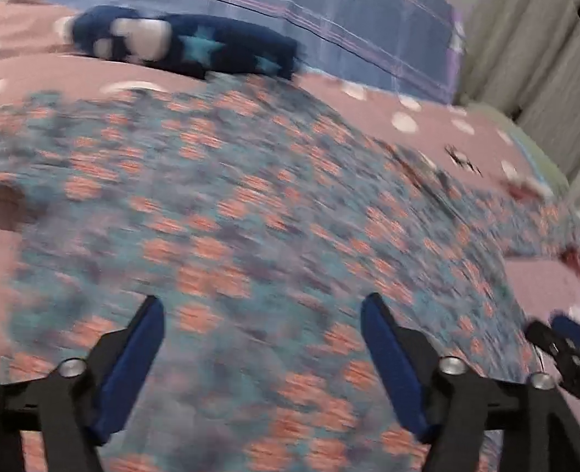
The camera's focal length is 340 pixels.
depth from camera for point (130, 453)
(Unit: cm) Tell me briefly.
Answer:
I'd estimate 10.8 centimetres.
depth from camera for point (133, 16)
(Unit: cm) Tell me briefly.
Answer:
I'd estimate 35.9 centimetres.
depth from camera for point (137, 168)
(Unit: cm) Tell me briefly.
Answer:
I'd estimate 23.1 centimetres.
